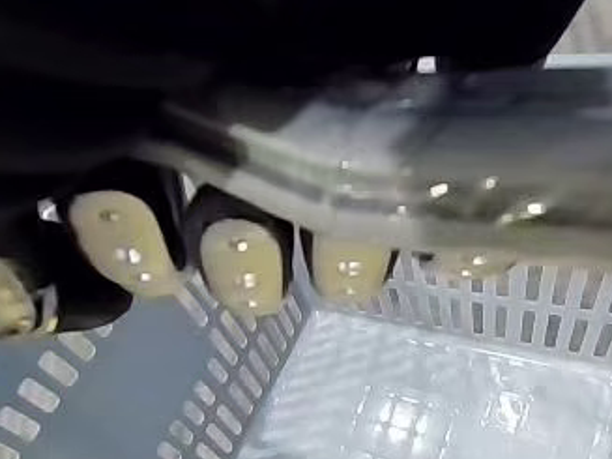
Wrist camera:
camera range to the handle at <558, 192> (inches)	2
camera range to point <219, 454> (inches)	13
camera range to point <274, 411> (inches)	15
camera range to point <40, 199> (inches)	3
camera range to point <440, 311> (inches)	14
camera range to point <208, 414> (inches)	13
